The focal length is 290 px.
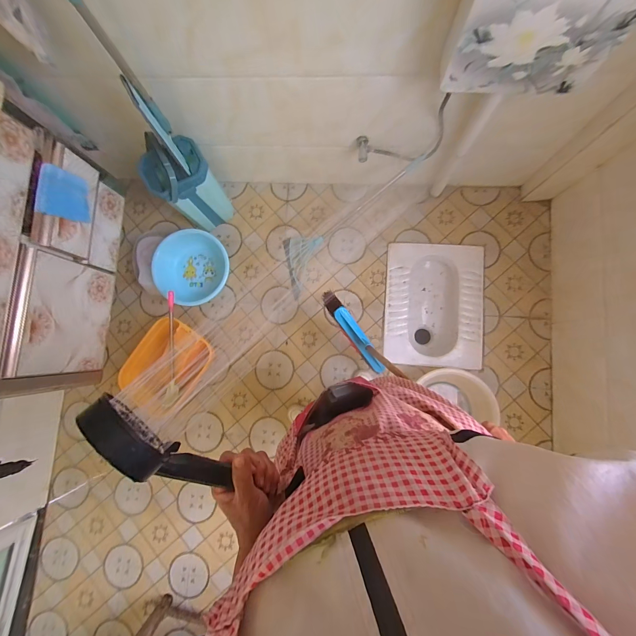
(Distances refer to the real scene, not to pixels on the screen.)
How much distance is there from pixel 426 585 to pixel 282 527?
0.116 metres

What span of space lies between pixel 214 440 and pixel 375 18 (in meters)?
1.544

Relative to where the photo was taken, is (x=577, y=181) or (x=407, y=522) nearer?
(x=407, y=522)

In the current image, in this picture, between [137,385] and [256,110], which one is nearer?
[256,110]

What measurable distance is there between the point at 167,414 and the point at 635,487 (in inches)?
55.89

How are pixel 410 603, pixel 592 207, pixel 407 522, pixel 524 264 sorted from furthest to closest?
pixel 524 264
pixel 592 207
pixel 407 522
pixel 410 603

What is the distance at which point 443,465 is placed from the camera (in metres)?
0.228

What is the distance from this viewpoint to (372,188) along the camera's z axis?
4.520 feet

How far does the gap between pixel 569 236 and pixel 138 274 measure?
6.206ft

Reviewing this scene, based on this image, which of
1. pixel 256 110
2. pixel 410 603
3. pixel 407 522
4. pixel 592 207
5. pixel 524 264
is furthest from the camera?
pixel 524 264

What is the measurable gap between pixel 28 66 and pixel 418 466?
1.499m

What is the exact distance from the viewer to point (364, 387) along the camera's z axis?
20.02 inches

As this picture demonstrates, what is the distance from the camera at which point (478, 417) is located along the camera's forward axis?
4.144 ft

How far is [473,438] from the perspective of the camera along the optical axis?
25.2cm

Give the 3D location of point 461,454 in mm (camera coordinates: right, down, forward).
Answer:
(113, 107, 230)

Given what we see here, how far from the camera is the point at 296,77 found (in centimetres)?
87.7

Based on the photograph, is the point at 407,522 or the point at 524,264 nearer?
the point at 407,522

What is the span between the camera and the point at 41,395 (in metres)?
1.351

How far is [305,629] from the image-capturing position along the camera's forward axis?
18.2 centimetres

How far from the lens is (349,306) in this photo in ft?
4.463

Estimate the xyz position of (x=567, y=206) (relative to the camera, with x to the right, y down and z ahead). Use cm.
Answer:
(103.7, -46.3, 121.9)

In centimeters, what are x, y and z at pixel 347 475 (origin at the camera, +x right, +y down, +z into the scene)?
(2.5, 13.3, 24.7)

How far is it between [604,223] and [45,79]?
78.87 inches
